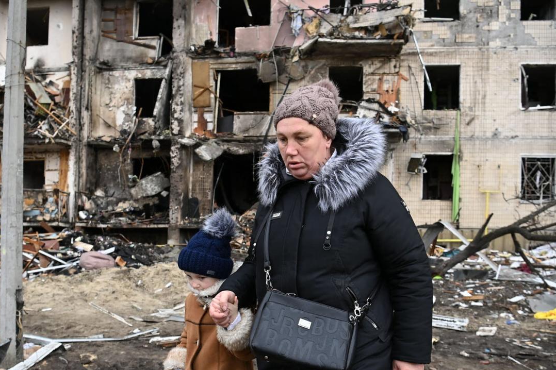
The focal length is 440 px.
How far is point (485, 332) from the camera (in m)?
6.645
